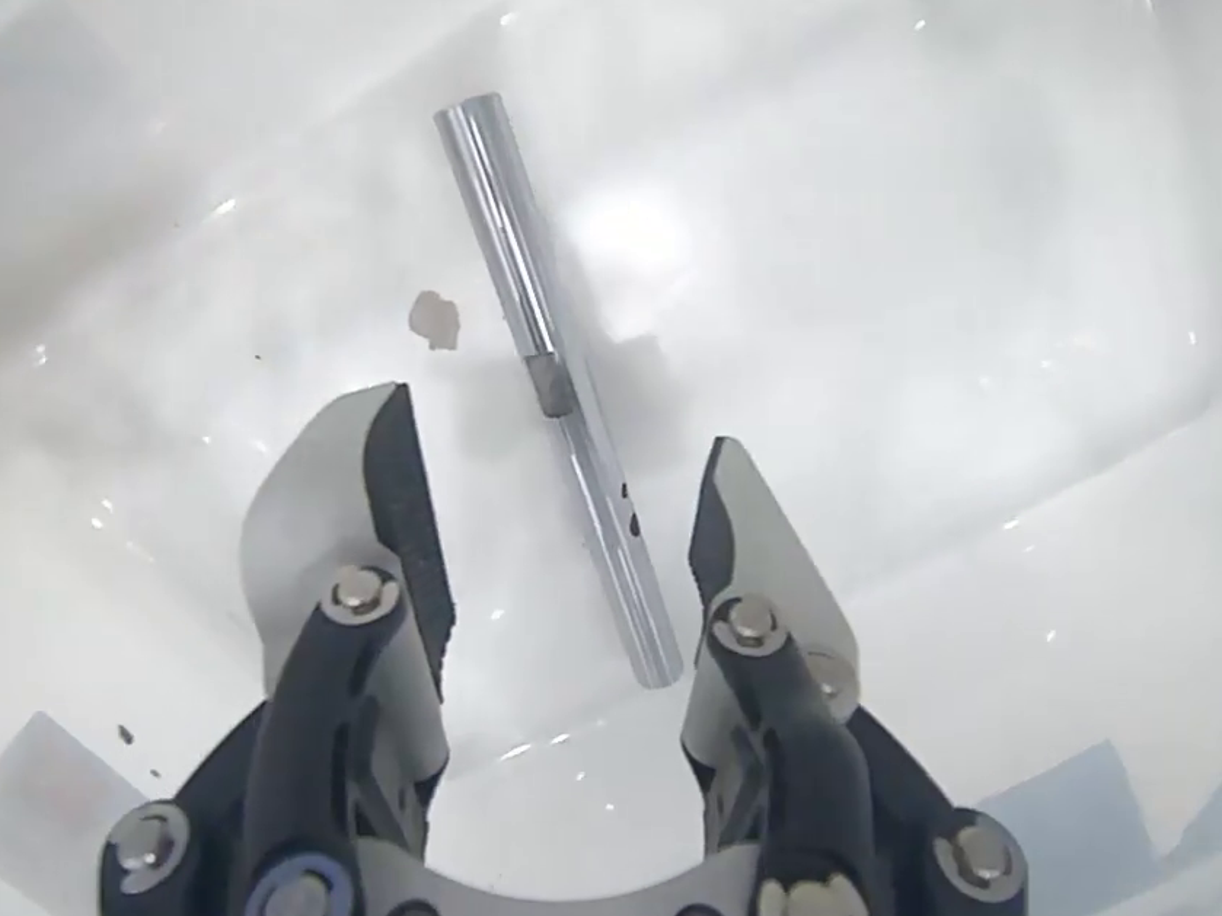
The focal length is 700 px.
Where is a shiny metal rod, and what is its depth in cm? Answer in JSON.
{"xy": [479, 141], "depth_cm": 14.3}
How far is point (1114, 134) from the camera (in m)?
0.150
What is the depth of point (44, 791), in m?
0.135
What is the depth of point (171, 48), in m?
0.136
